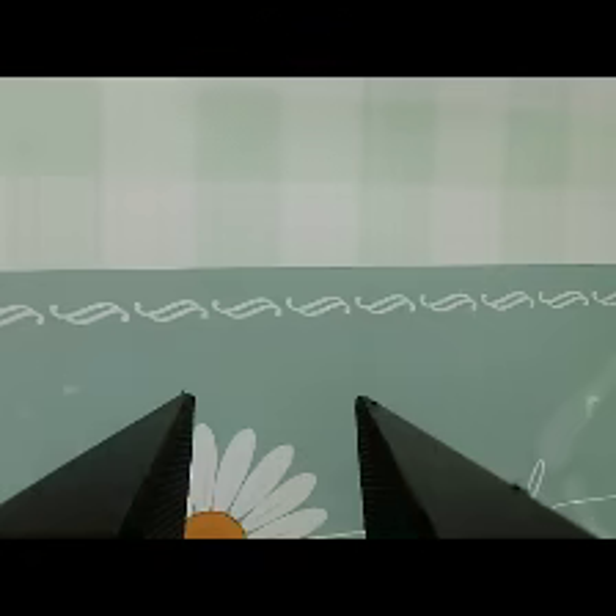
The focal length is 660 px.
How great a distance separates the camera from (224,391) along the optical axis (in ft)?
0.993

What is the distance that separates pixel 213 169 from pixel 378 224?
8.3cm

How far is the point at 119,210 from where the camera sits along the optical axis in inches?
11.12

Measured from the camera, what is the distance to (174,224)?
0.289 m

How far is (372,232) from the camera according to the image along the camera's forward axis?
0.316m

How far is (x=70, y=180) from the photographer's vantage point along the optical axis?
0.904 ft

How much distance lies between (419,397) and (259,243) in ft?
0.368

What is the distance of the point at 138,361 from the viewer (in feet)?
0.953

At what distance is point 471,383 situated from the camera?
0.339 meters

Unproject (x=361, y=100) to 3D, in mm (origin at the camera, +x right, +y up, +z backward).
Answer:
(35, 102, -309)

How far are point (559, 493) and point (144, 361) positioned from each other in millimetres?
237

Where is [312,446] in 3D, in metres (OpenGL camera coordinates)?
(0.012, -0.062, -0.317)

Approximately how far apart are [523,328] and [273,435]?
144 mm

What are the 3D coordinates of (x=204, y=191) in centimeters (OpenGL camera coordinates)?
(-3.6, 5.6, -29.2)

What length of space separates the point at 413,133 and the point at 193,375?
0.156 meters

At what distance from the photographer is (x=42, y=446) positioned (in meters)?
0.282

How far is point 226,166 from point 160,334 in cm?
8.0

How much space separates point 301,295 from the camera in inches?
12.16
